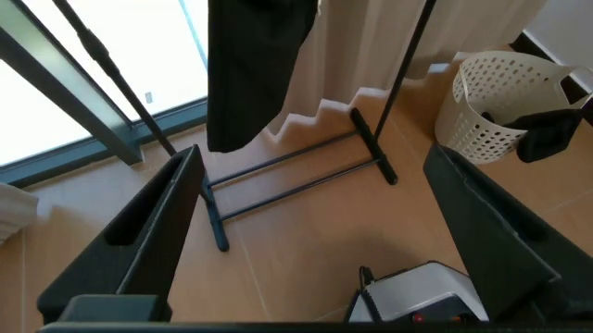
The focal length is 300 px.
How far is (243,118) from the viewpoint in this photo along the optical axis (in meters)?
0.576

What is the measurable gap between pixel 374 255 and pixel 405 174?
14.98 inches

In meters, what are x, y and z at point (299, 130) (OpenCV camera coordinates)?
(0.022, -0.167, 1.404)

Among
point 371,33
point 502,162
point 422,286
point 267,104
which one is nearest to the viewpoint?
point 267,104

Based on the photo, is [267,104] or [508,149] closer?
[267,104]

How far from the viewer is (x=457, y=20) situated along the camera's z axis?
124.7 cm

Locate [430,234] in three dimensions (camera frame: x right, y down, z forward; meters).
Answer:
(0.530, 0.265, 1.184)

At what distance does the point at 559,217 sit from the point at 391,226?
26.54 inches

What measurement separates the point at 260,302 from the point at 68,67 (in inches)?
39.96

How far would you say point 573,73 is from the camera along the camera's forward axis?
136.9 centimetres

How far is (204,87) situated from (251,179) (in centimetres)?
48.5

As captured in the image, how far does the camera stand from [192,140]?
1.397 m

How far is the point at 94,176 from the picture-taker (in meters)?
1.328

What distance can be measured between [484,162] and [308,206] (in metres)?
0.761

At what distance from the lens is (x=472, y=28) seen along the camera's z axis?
1342 mm

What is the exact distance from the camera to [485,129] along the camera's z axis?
105.7 centimetres

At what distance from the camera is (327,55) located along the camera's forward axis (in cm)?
119.8

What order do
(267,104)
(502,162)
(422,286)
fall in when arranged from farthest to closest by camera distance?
(502,162)
(422,286)
(267,104)

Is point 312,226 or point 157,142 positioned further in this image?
point 157,142

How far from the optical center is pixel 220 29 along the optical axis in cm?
41.9

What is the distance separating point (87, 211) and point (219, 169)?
1.865 ft

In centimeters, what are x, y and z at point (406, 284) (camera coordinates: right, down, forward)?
(32.0, 33.9, 86.8)

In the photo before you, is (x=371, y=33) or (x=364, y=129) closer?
(x=371, y=33)
